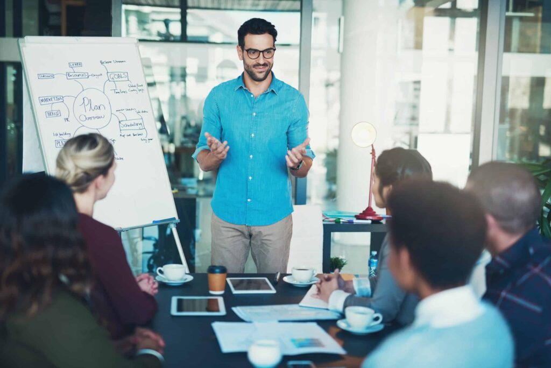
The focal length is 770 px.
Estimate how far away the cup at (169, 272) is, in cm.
307.2
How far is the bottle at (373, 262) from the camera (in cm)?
450.0
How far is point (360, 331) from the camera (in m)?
2.50
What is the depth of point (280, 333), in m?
2.40
